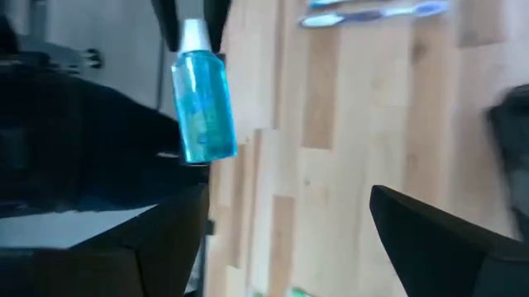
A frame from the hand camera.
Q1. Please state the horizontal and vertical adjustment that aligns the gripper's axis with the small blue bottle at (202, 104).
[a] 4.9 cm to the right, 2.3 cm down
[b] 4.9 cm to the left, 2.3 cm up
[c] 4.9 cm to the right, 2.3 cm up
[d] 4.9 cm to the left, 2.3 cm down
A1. [b] 4.9 cm to the left, 2.3 cm up

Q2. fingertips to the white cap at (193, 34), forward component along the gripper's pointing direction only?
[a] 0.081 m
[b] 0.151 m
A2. [a] 0.081 m

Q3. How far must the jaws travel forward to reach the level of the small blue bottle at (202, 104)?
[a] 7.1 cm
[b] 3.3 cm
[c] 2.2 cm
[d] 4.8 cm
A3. [a] 7.1 cm

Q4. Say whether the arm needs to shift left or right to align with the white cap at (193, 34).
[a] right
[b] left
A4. [b] left

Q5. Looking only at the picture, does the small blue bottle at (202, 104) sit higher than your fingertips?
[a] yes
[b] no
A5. [a] yes

